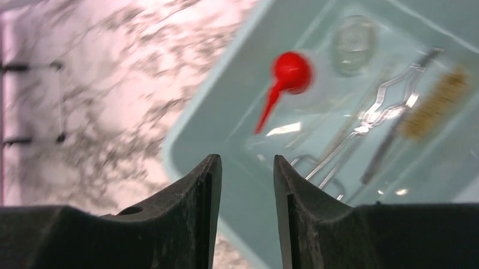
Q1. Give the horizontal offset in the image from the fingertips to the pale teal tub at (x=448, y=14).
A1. Roughly 18.1 cm right.

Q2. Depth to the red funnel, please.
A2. 20.0 cm, roughly.

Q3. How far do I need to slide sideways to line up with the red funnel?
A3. 3.2 cm right, approximately.

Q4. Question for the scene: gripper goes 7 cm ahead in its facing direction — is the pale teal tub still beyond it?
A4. yes

